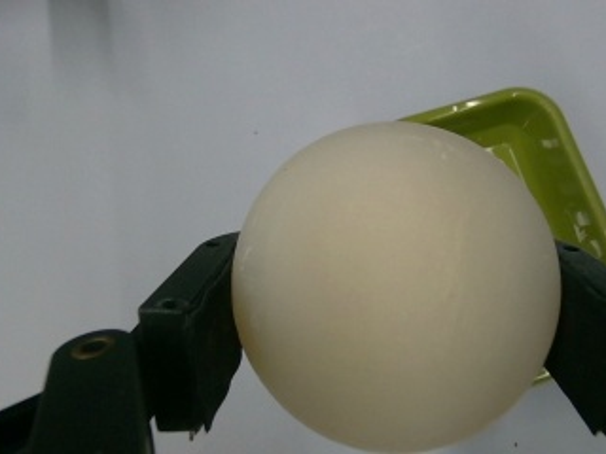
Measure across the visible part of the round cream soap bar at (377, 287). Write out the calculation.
True span ≈ 6.3 cm
Edges: (233, 287), (559, 287)
Span in the image = 559 − 233 = 326 px
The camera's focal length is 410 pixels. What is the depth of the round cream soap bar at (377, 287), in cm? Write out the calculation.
Depth = focal length × true span ÷ span in the image = 410 × 6.3 ÷ 326 = 7.9 cm
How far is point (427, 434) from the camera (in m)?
0.073
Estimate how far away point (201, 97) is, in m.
0.255
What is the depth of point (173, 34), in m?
0.270
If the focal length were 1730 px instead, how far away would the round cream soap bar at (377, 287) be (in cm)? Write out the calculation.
Depth = focal length × true span ÷ span in the image = 1730 × 6.3 ÷ 326 = 33.4 cm
